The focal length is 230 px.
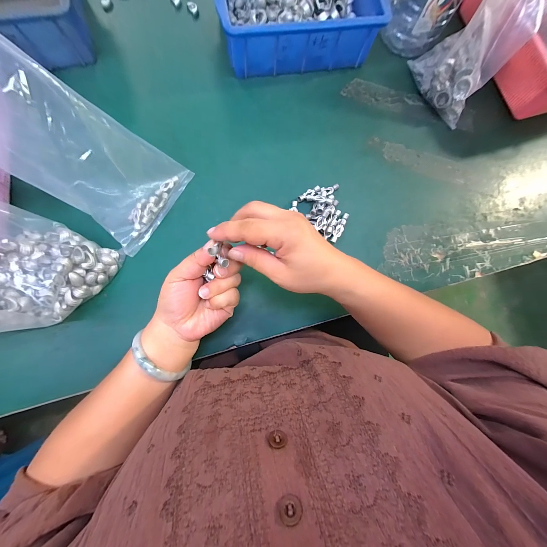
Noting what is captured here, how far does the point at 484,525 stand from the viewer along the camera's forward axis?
0.387ft

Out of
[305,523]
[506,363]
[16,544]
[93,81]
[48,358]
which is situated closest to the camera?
[305,523]

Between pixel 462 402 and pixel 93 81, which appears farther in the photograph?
pixel 93 81

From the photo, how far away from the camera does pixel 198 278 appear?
0.237 metres

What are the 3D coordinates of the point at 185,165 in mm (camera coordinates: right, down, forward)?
(-130, -160, 344)

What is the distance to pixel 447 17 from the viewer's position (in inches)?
14.32

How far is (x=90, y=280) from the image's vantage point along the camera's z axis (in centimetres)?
27.8

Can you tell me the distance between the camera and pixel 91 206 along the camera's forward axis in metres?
0.303

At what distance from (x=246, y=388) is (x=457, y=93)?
509 millimetres

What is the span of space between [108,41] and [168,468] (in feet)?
1.908

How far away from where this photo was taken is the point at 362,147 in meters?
0.368

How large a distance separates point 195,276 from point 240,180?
18.9 centimetres

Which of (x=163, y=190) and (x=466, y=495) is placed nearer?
(x=466, y=495)

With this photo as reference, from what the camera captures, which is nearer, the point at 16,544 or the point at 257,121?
the point at 16,544

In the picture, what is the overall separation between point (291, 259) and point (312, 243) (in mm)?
23

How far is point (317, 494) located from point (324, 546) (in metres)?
0.020

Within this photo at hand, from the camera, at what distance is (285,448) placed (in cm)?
15.8

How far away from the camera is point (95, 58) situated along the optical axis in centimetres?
36.1

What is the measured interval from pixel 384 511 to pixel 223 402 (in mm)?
121

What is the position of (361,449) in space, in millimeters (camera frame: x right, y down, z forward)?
(57, 115, 151)

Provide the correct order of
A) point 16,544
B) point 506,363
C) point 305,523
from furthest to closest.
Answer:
1. point 506,363
2. point 16,544
3. point 305,523

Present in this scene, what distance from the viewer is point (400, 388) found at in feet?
0.604

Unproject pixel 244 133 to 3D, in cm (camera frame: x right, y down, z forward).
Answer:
(-4.4, -21.6, 36.0)
